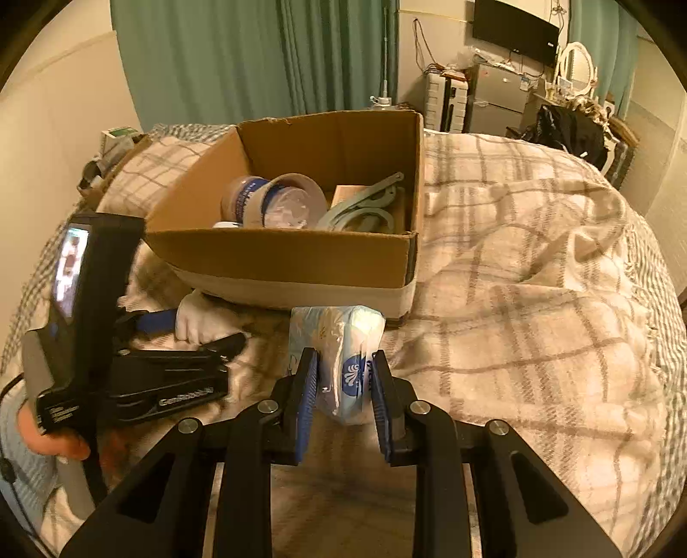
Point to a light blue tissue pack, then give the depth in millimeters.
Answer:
[339,347], 106 millimeters

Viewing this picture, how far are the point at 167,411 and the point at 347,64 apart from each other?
94.57 inches

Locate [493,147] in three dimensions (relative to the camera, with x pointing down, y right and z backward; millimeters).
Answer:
(-188, 201, -278)

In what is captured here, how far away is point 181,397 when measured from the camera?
124 mm

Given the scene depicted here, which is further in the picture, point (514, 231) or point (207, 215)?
point (207, 215)

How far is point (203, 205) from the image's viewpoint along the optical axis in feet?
0.79

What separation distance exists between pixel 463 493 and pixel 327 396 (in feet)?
0.24

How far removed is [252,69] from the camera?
1220 millimetres

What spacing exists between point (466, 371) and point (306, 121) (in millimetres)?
278

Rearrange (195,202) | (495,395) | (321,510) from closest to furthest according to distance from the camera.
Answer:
(321,510) < (495,395) < (195,202)

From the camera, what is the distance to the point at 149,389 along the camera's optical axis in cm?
10.2

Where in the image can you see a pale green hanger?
(365, 206)

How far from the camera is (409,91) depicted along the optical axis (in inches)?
65.93

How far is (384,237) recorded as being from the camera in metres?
0.12

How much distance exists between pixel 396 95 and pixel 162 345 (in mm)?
2334

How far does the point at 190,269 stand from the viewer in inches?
7.40

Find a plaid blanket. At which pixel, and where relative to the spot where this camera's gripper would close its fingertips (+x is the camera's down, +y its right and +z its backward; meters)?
[537,300], offset (-0.027, 0.136, -0.022)

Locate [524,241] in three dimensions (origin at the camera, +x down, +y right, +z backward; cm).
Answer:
(-4.1, 16.0, -19.2)

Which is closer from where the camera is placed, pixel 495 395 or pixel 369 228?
pixel 495 395

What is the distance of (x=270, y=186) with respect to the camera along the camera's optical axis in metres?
0.21
